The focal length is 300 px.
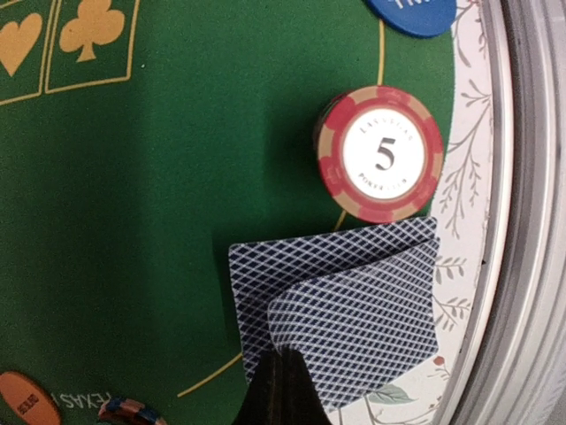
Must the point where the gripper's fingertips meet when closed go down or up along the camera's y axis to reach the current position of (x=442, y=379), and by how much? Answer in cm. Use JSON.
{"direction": "down", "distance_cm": 4.6}

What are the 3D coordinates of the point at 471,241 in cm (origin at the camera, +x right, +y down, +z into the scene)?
(9.1, 1.6, 12.3)

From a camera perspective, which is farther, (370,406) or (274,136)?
(370,406)

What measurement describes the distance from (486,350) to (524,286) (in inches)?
2.13

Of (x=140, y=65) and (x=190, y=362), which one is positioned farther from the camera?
(x=190, y=362)

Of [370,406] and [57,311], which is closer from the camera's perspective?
[57,311]

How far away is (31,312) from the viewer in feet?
0.357

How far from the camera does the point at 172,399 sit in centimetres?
12.2

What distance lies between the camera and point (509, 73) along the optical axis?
12.9 centimetres

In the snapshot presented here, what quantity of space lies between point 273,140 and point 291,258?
4.3 cm

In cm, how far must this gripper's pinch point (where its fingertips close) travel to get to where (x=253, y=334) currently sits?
2.0

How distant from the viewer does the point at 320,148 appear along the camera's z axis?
7.9 centimetres

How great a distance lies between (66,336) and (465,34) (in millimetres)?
239

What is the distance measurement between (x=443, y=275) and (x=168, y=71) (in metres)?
0.146

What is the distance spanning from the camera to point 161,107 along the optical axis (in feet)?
0.332

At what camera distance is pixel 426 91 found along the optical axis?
0.357 ft

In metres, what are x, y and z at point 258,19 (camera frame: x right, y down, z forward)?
(-0.008, -0.072, 0.099)

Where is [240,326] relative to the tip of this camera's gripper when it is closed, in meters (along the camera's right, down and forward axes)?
(-0.016, -0.006, 0.016)

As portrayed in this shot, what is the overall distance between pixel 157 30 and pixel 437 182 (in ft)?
0.372

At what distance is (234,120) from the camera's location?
0.105 meters

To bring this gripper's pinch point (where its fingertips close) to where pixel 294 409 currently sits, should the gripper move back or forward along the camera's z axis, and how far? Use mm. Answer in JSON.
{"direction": "back", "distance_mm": 34}

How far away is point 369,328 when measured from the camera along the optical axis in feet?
0.360

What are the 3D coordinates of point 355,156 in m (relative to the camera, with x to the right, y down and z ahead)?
(0.021, -0.014, 0.080)

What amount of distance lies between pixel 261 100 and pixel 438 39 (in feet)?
0.275

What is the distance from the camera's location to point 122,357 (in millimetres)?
116
